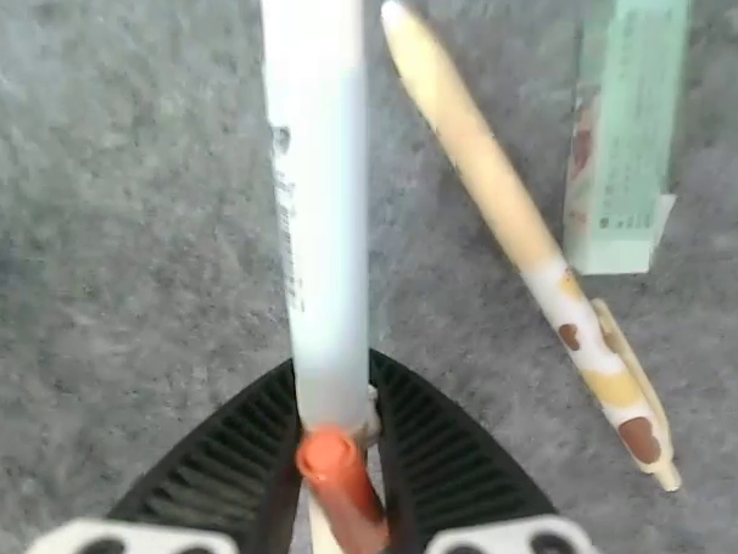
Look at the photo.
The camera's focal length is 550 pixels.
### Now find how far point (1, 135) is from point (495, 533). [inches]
5.3in

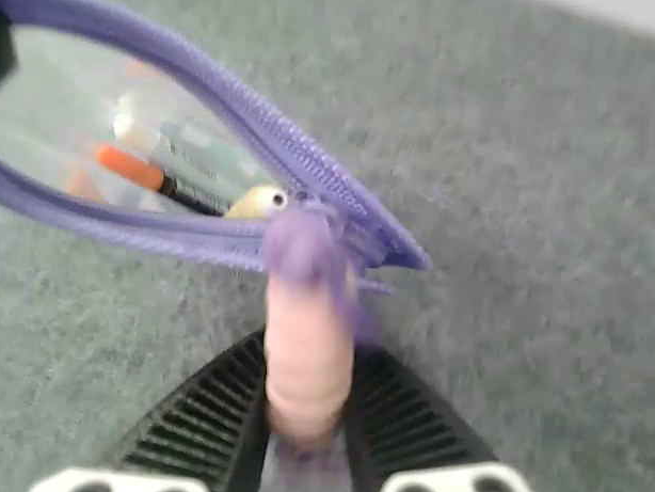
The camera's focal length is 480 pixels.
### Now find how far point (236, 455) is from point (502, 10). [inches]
15.8in

